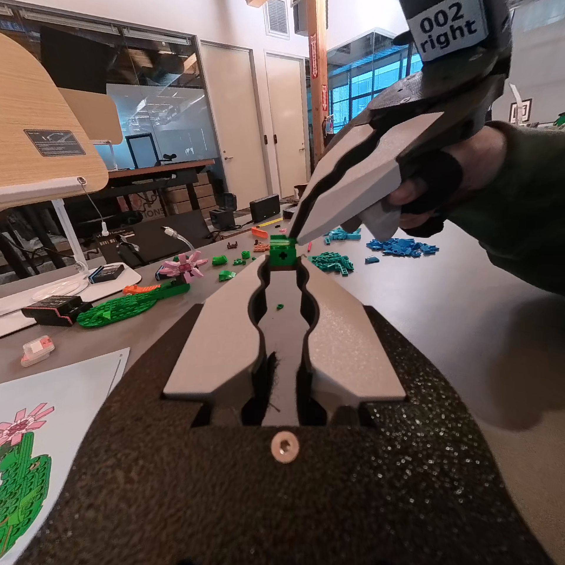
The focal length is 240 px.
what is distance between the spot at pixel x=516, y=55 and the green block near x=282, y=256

approx 698.8 centimeters

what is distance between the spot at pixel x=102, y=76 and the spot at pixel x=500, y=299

approx 185.4 centimeters

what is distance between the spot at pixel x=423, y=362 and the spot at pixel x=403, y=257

approx 35.2 centimeters

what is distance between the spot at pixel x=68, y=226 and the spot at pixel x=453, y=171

approx 55.3 centimeters

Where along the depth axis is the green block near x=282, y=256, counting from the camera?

Approximately 14.3 centimeters.

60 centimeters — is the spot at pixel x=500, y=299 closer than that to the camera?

Yes

